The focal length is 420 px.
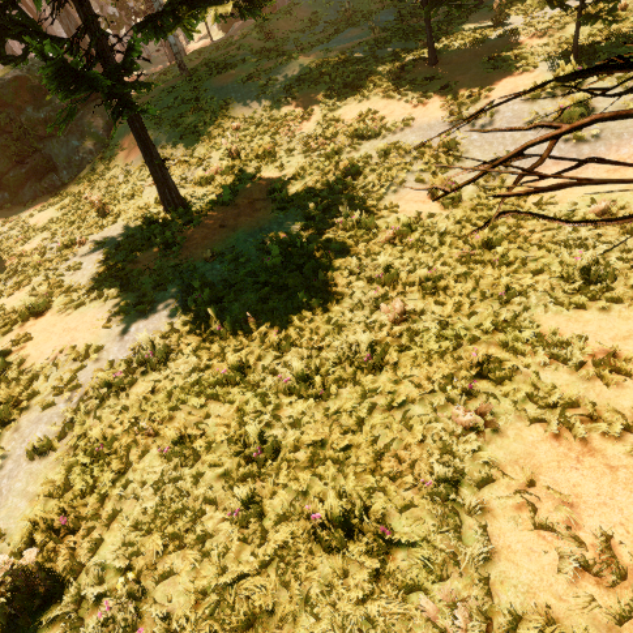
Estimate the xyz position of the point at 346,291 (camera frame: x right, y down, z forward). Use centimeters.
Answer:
(55, -48, 824)

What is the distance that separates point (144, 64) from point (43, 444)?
46.4 meters

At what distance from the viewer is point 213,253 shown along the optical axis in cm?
1019

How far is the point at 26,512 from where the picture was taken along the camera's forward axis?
5277 millimetres

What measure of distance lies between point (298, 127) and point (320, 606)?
14.4 m

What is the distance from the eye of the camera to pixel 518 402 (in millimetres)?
5714

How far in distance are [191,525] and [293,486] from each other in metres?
1.26

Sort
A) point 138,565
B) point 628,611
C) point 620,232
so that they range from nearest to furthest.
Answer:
point 628,611 < point 138,565 < point 620,232

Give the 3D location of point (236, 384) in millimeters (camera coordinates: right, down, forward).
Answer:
(-1320, 1106, 6713)

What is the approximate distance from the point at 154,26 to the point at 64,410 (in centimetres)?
864

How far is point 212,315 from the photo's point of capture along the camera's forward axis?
7704mm

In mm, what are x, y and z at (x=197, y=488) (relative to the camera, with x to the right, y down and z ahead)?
(-1523, 2186, 5188)

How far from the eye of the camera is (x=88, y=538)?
484 centimetres

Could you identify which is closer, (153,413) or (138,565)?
(138,565)

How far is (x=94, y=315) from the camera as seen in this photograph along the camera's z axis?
904 cm

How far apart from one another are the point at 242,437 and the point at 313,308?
10.3 ft

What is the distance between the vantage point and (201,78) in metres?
19.5

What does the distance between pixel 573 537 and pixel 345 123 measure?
43.0 feet

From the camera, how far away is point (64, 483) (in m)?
5.42

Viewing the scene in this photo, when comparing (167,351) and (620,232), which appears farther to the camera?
(620,232)

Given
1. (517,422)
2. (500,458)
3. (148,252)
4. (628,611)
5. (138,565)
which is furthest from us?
(148,252)

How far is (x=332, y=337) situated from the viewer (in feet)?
23.8

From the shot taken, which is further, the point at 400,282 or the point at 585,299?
the point at 400,282
